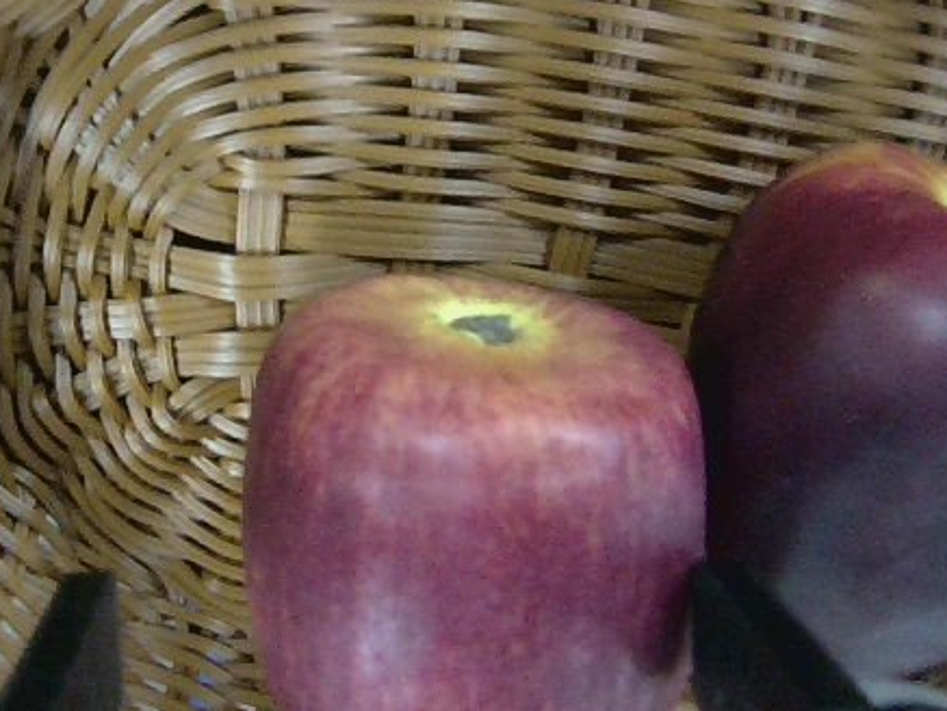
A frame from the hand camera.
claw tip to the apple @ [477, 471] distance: 0.04 m.
